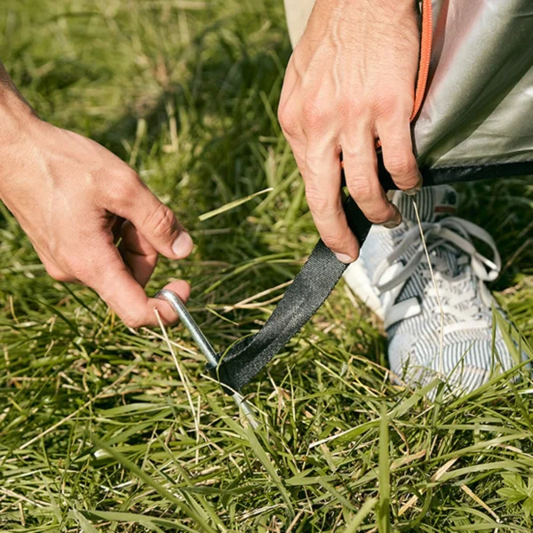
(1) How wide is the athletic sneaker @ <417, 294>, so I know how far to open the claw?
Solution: 107 mm
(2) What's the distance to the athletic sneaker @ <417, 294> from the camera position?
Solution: 876 mm
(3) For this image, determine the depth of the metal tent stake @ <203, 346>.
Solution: 758 mm
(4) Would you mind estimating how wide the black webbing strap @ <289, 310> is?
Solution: 23 mm
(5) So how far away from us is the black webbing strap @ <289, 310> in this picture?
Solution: 751 mm
